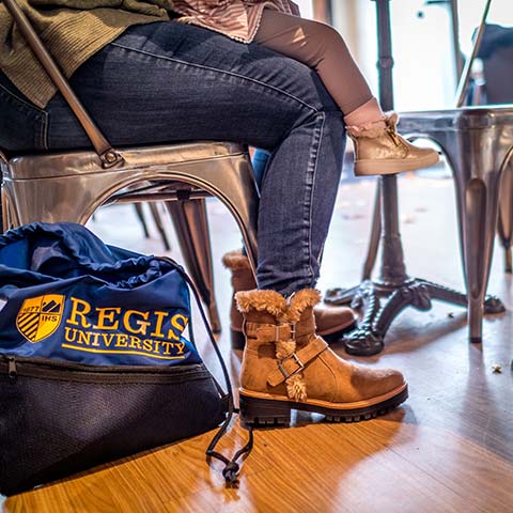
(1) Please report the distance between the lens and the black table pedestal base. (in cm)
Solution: Estimated at 237 centimeters.
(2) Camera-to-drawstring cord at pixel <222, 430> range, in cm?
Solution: I'd estimate 184 centimeters.
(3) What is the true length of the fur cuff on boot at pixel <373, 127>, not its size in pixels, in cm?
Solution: Around 9 centimeters long.
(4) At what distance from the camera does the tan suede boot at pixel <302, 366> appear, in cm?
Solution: Depth: 186 centimeters.
